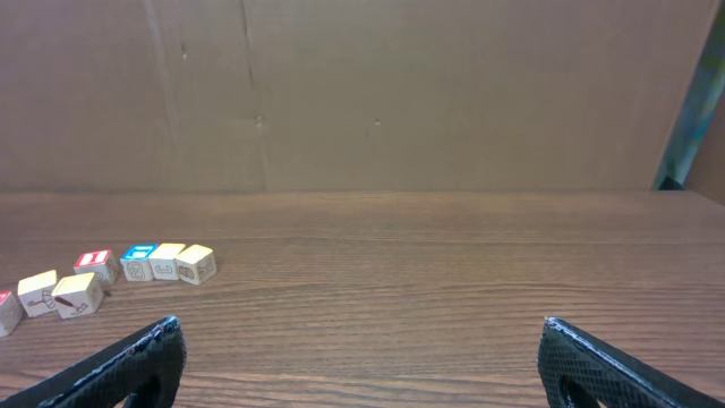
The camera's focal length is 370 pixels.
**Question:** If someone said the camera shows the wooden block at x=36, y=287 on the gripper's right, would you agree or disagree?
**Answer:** Disagree.

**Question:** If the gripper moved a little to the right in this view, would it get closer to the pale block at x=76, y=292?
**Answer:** No.

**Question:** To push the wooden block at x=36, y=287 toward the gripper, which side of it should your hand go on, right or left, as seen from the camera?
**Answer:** Left.

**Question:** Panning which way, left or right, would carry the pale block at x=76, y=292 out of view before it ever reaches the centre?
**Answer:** Right.

